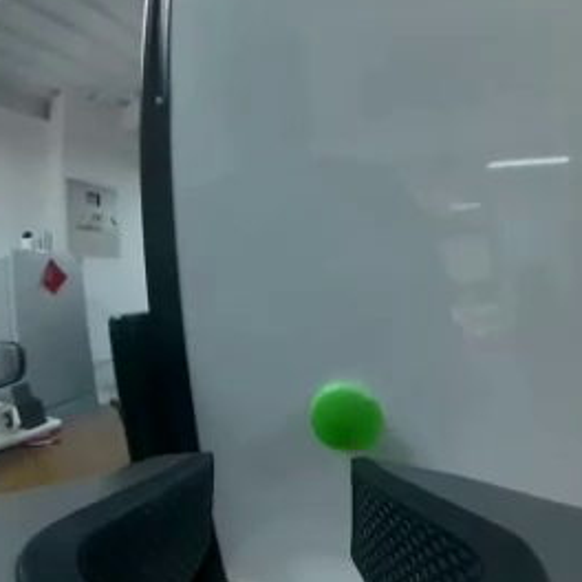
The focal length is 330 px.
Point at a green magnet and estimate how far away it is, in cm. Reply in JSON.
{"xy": [347, 417], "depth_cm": 13.1}
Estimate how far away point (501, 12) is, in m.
0.109
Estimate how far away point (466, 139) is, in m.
0.119
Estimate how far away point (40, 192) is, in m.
2.372
